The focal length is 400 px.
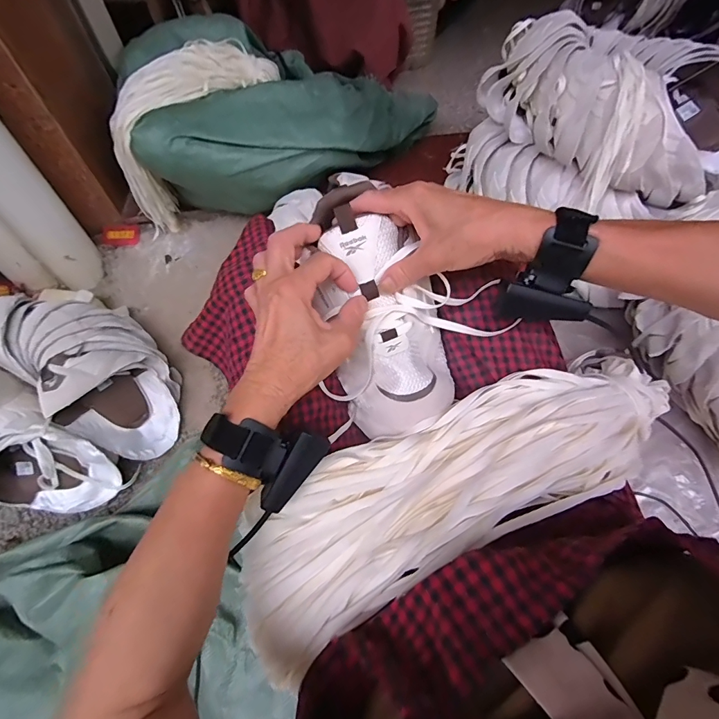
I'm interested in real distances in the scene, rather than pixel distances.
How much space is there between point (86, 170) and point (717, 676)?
1.163 metres

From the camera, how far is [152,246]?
3.213 ft

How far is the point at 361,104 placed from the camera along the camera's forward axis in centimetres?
90.3

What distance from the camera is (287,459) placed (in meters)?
0.313

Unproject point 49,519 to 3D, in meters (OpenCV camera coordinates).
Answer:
(-0.586, 0.303, 0.749)

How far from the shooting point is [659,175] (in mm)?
646

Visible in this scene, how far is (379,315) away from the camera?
14.05 inches

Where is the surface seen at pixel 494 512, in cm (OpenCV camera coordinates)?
(10.5, 11.8, 30.7)

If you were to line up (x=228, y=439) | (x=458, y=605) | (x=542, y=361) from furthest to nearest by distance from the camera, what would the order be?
1. (x=542, y=361)
2. (x=228, y=439)
3. (x=458, y=605)

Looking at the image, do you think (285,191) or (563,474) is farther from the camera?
(285,191)

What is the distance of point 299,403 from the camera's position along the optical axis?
0.367m

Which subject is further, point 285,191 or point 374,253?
point 285,191

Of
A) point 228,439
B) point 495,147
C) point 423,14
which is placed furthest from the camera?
point 423,14

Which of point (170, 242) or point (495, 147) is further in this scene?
point (170, 242)

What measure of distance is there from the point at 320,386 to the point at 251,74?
850mm

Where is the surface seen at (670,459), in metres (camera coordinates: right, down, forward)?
(0.574, 0.184, 0.729)

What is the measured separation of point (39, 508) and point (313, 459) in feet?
2.433

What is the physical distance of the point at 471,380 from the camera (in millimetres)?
396

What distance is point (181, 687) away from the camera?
228 mm

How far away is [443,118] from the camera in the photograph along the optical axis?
116.6cm

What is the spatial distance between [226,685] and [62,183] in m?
0.998

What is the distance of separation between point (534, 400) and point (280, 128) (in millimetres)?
741

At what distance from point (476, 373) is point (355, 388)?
12.0cm
